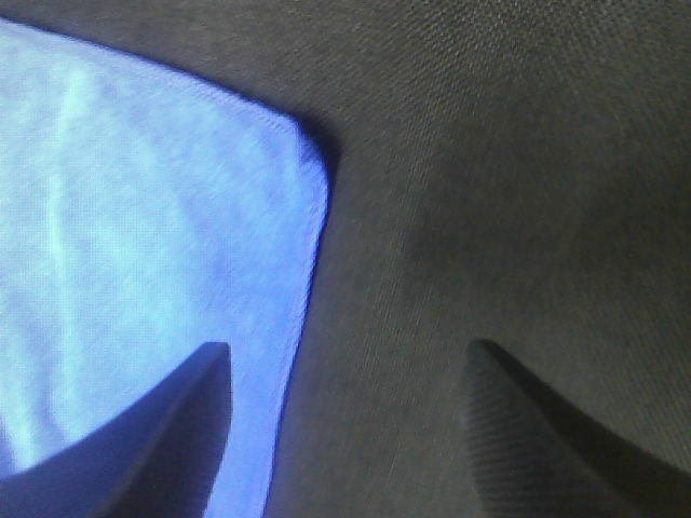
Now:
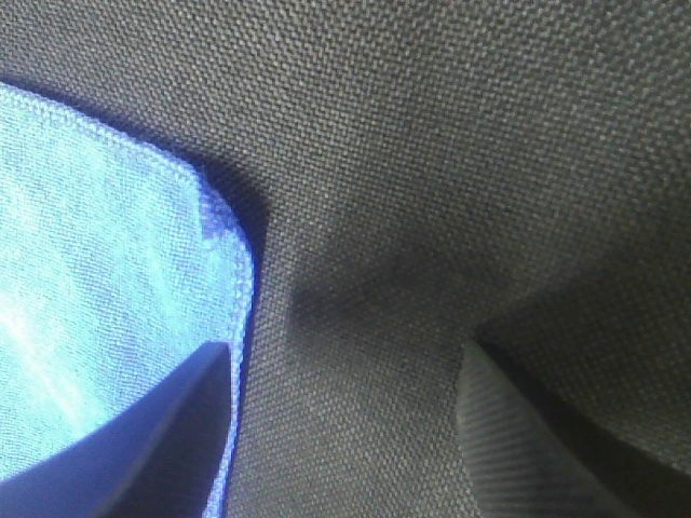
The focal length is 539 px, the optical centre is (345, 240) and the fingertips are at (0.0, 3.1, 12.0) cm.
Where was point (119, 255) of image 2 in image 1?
[218, 190]
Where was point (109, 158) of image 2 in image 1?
[219, 115]
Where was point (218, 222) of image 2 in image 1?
[304, 158]
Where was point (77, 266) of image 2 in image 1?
[185, 198]
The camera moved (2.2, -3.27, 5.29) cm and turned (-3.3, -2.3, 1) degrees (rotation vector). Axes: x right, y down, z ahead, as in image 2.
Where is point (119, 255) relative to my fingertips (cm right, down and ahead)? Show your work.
Match in image 1: (218, 190)
Lens distortion: small
Corrected for the turn = (218, 190) rotated by (3.3, 2.3, -1) degrees = (239, 161)
Shift in x = 239 - 119 = 120 px
Pixels from centre = 239 - 345 = -106 px
Depth = (focal length * move right - pixels from centre * move ahead) / shift = (539 * 2.2 - (-106) * 5.29) / 120 = (1185.8 - (-560.74)) / 120 = 1746.54 / 120 = 14.6 cm
Right of the camera = (x - centre x) * depth / focal length = (119 - 345) * 14.6 / 539 = -6.1 cm
Down from the camera = (y - centre y) * depth / focal length = (255 - 240) * 14.6 / 539 = 0.4 cm
Offset = (right, down, depth) - fingertips = (-6.1, 0.4, 14.6) - (0.0, 3.1, 12.0) = (-6.1, -2.7, 2.6) cm
Between the fingers? no
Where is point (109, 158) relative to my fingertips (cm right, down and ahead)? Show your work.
Match in image 1: (219, 115)
Lens distortion: small
Corrected for the turn = (219, 115) rotated by (3.3, 2.3, -1) degrees = (237, 85)
Shift in x = 237 - 109 = 128 px
Pixels from centre = 237 - 345 = -108 px
Depth = (focal length * move right - pixels from centre * move ahead) / shift = (539 * 2.2 - (-108) * 5.29) / 128 = (1185.8 - (-571.32)) / 128 = 1757.12 / 128 = 13.7 cm
Right of the camera = (x - centre x) * depth / focal length = (109 - 345) * 13.7 / 539 = -6.0 cm
Down from the camera = (y - centre y) * depth / focal length = (158 - 240) * 13.7 / 539 = -2.1 cm
Offset = (right, down, depth) - fingertips = (-6.0, -2.1, 13.7) - (0.0, 3.1, 12.0) = (-6.0, -5.2, 1.7) cm
Between the fingers? no
